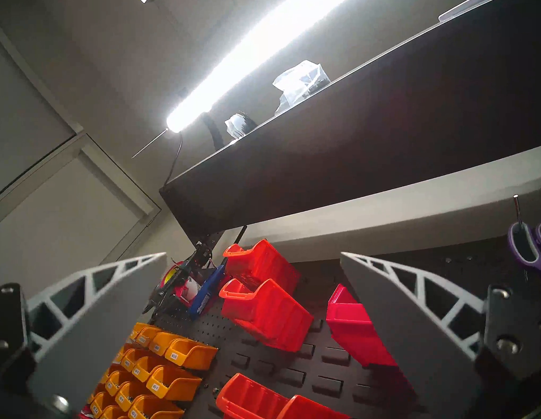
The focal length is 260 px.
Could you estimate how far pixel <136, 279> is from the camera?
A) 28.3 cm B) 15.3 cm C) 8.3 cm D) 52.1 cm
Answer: C
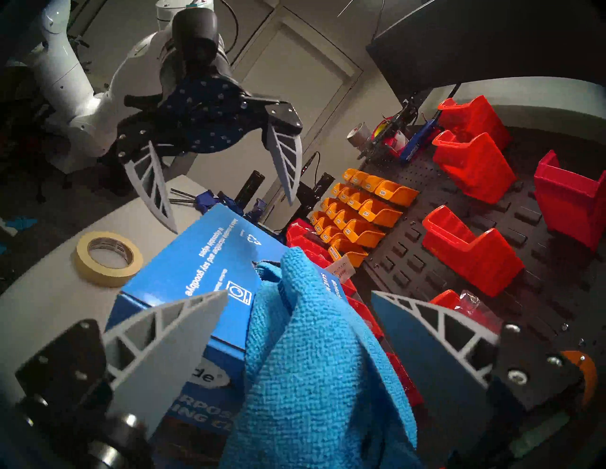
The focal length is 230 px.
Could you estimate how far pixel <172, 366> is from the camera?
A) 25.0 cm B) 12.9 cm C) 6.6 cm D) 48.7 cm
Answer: C
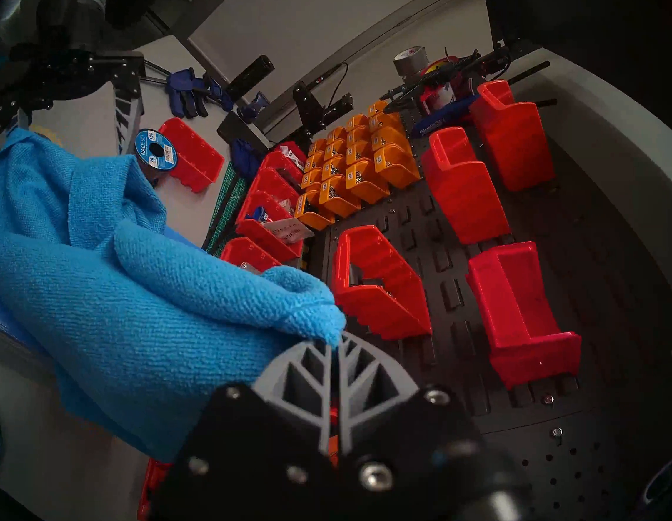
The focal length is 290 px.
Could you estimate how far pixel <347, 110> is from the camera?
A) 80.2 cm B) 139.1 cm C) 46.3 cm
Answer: A
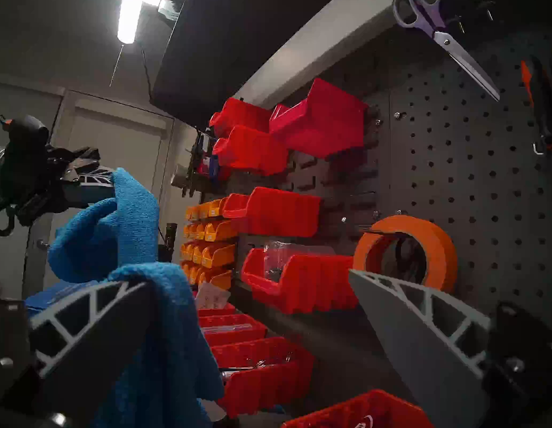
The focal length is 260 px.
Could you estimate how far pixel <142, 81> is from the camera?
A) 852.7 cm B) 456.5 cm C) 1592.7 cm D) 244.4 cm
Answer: D
